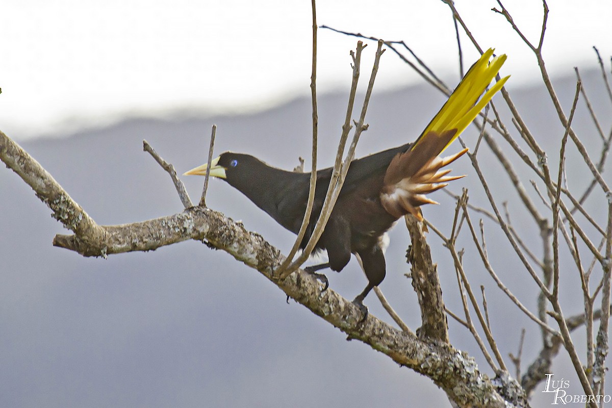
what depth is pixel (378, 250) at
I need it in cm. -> Depth: 100.6 cm.
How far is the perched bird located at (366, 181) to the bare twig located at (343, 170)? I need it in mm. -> Somewhere around 235 mm.
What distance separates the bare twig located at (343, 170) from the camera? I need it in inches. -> 28.7 in, roughly.
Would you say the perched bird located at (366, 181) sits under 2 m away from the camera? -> Yes.
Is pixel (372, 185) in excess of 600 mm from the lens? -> Yes.
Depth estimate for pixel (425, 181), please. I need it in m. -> Close to 0.937 m.
